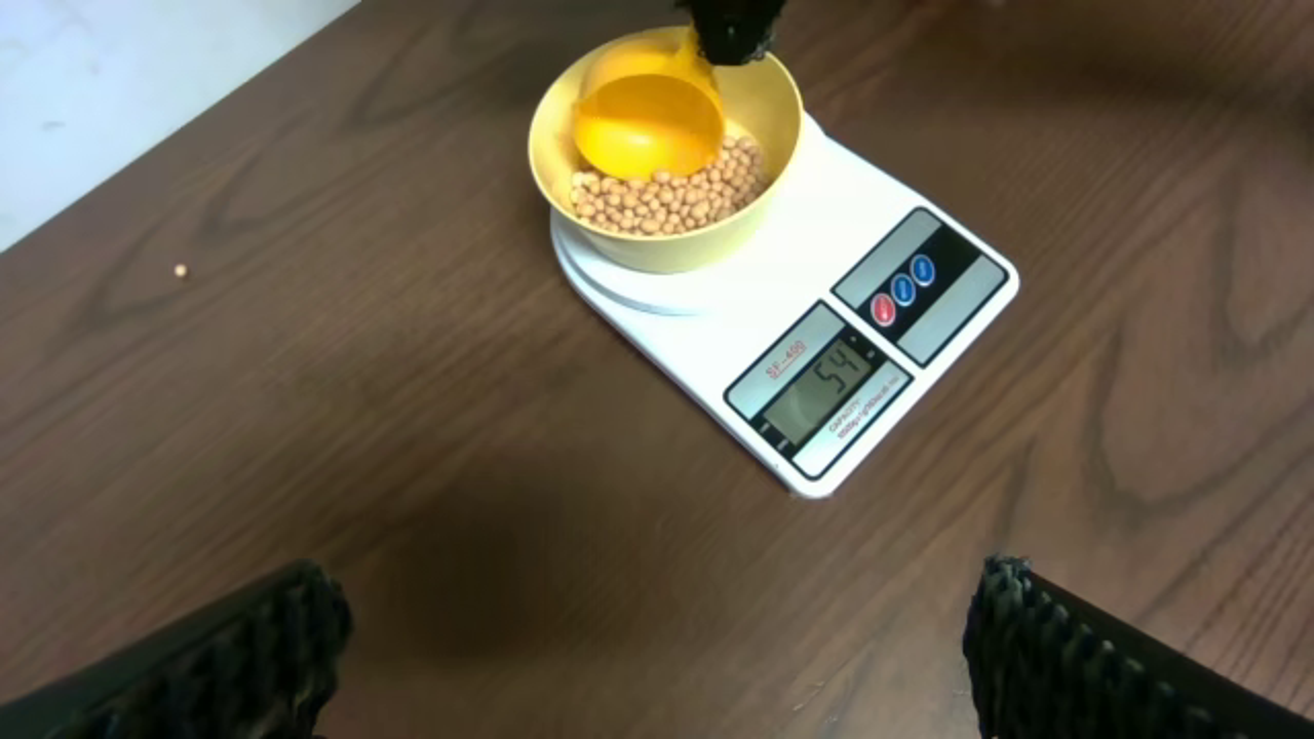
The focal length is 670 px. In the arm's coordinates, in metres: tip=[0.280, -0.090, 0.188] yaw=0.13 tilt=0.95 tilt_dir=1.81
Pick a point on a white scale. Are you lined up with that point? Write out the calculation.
White scale: at (805, 335)
Spot straight below the gripper: (724, 679)
Error right in the picture ≈ 0.042 m
Error up in the picture ≈ 0.142 m
Picture right, in the arm's axes = (cos(yaw), sin(yaw)) = (cos(0.13), sin(0.13)) = (0.992, 0.130)
Picture up, in the arm's axes = (-sin(yaw), cos(yaw)) = (-0.130, 0.992)
Move = error right × picture right + error up × picture up = 0.042 × (0.992, 0.130) + 0.142 × (-0.130, 0.992) = (0.023, 0.146) m
New position = tip + move = (0.280, -0.090) + (0.023, 0.146) = (0.303, 0.056) m
Distance to move = √(0.023² + 0.146²) = 0.148 m
Lined up (within 0.02 m)? 0.148 ≥ 0.02, so no
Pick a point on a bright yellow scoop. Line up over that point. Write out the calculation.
Bright yellow scoop: at (649, 115)
Spot straight below the gripper: (724, 679)
Error right in the picture ≈ -0.022 m
Error up in the picture ≈ 0.220 m
Picture right, in the arm's axes = (cos(yaw), sin(yaw)) = (cos(0.13), sin(0.13)) = (0.992, 0.130)
Picture up, in the arm's axes = (-sin(yaw), cos(yaw)) = (-0.130, 0.992)
Move = error right × picture right + error up × picture up = -0.022 × (0.992, 0.130) + 0.220 × (-0.130, 0.992) = (-0.050, 0.215) m
New position = tip + move = (0.280, -0.090) + (-0.050, 0.215) = (0.230, 0.125) m
Distance to move = √((-0.050)² + 0.215²) = 0.221 m
Lined up to begin with (within 0.02 m)? 0.221 ≥ 0.02, so no
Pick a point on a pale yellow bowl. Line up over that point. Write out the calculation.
Pale yellow bowl: at (760, 91)
Spot straight below the gripper: (724, 679)
Error right in the picture ≈ 0.028 m
Error up in the picture ≈ 0.242 m
Picture right, in the arm's axes = (cos(yaw), sin(yaw)) = (cos(0.13), sin(0.13)) = (0.992, 0.130)
Picture up, in the arm's axes = (-sin(yaw), cos(yaw)) = (-0.130, 0.992)
Move = error right × picture right + error up × picture up = 0.028 × (0.992, 0.130) + 0.242 × (-0.130, 0.992) = (-0.004, 0.244) m
New position = tip + move = (0.280, -0.090) + (-0.004, 0.244) = (0.276, 0.154) m
Distance to move = √((-0.004)² + 0.244²) = 0.244 m
Lined up to begin with (within 0.02 m)? 0.244 ≥ 0.02, so no
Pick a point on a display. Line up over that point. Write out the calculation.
Display: at (836, 372)
Spot straight below the gripper: (724, 679)
Error right in the picture ≈ 0.055 m
Error up in the picture ≈ 0.124 m
Picture right, in the arm's axes = (cos(yaw), sin(yaw)) = (cos(0.13), sin(0.13)) = (0.992, 0.130)
Picture up, in the arm's axes = (-sin(yaw), cos(yaw)) = (-0.130, 0.992)
Move = error right × picture right + error up × picture up = 0.055 × (0.992, 0.130) + 0.124 × (-0.130, 0.992) = (0.038, 0.130) m
New position = tip + move = (0.280, -0.090) + (0.038, 0.130) = (0.318, 0.040) m
Distance to move = √(0.038² + 0.130²) = 0.135 m
Lined up to begin with (within 0.02 m)? 0.135 ≥ 0.02, so no
